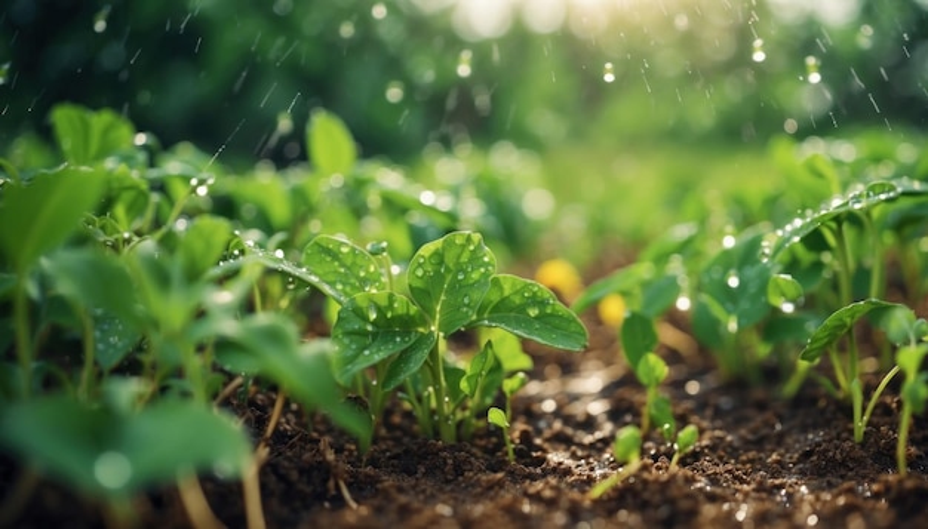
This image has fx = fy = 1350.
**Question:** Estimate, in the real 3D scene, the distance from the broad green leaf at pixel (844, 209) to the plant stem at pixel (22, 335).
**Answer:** 12.6 inches

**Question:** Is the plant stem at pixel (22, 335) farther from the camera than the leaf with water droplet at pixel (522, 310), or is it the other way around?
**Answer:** the leaf with water droplet

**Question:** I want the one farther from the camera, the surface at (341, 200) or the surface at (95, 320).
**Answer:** the surface at (341, 200)

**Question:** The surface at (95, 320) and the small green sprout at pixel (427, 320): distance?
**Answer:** 5.0 inches

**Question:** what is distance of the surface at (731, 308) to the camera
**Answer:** 23.9 inches

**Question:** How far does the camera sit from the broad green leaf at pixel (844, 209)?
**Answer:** 21.7 inches

